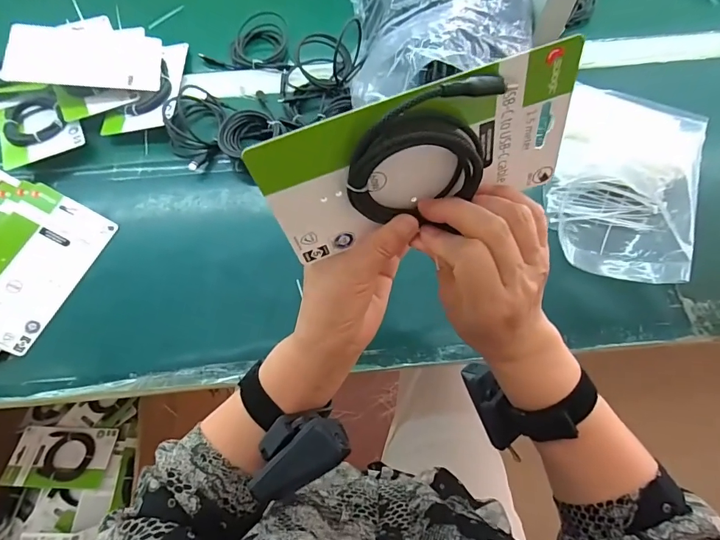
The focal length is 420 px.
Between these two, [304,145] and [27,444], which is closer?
[304,145]

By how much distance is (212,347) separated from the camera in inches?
19.54

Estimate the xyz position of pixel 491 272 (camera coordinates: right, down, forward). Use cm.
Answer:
(7.4, 0.2, 23.6)

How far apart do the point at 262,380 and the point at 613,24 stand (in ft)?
3.252

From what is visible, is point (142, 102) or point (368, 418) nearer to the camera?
point (142, 102)

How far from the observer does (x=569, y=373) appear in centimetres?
30.2

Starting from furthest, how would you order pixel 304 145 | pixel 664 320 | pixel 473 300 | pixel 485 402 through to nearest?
1. pixel 664 320
2. pixel 485 402
3. pixel 473 300
4. pixel 304 145

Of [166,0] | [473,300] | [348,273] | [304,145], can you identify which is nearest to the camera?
[304,145]

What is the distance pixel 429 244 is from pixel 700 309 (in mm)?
401

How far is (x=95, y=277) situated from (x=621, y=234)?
2.087 ft

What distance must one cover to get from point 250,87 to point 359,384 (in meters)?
0.853

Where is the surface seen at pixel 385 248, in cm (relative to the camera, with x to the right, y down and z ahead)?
(1.6, -1.3, 26.6)

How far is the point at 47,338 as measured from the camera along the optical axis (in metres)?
0.479

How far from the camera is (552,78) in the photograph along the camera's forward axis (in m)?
0.219

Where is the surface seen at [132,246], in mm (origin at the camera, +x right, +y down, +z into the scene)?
(-283, -29, 517)

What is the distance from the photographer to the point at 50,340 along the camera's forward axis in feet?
1.570

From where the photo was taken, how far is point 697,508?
292 mm

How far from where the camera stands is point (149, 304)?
49.9cm

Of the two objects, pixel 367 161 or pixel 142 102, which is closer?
pixel 367 161

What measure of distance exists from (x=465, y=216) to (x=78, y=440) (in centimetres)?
84.5

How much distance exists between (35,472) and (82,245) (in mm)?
500

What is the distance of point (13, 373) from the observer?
465mm

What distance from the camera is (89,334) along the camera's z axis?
48.6 cm
